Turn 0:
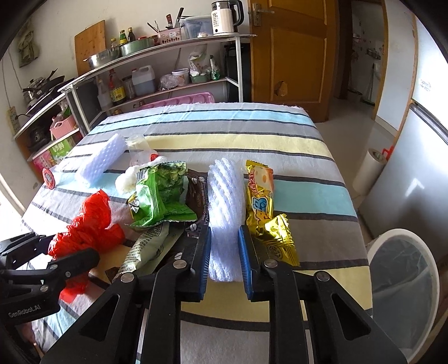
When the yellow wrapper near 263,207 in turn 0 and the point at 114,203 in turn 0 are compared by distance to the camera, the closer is the yellow wrapper near 263,207 in turn 0.
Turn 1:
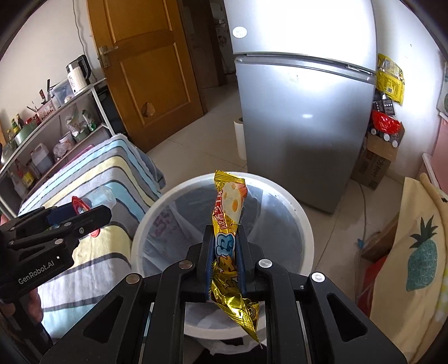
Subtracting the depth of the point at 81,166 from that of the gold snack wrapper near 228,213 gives -23.2 cm.
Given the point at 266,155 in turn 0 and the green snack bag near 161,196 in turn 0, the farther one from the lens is the point at 266,155 in turn 0.
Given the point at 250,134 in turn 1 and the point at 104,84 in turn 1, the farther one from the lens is the point at 104,84 in turn 1.
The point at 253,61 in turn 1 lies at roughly 45.6 cm from the camera.
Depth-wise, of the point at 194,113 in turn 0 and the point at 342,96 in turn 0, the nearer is the point at 194,113 in turn 0.
